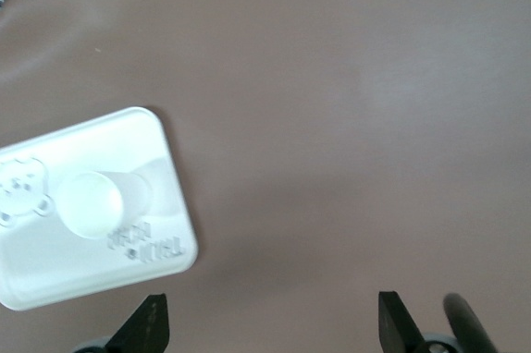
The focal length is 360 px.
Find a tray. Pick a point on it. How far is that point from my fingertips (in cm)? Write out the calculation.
Where the fingertips would meet: at (272, 298), depth ≈ 16.4 cm
Tray: at (53, 283), depth ≈ 49.5 cm
Forward = object depth − fingertip depth = 49.5 − 16.4 = 33.1 cm
Right of the fingertips ≈ -32.9 cm
Down from the fingertips ≈ 10.2 cm
Straight-line distance = √(forward² + right² + down²) = √(33.1² + (-32.9)² + 10.2²) = 47.8 cm
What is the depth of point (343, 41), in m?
0.421
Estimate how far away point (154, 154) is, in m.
0.461
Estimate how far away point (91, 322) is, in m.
0.497
